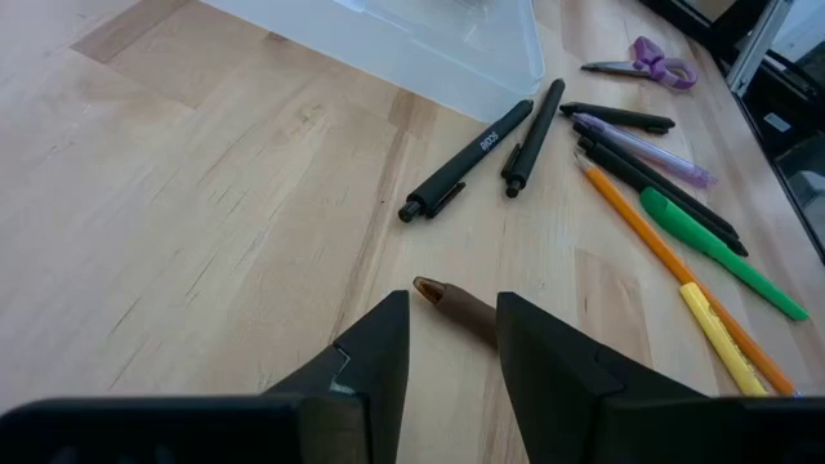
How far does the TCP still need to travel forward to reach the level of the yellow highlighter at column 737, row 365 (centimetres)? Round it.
about 8 cm
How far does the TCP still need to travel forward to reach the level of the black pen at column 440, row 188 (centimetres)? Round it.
about 7 cm
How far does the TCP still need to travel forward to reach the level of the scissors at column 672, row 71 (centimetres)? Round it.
about 35 cm
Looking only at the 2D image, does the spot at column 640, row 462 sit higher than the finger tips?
no
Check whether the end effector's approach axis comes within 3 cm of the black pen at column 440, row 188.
yes
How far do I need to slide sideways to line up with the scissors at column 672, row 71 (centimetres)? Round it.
right 24 cm
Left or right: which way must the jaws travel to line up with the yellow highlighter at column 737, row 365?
right
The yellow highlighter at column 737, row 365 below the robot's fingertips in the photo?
yes
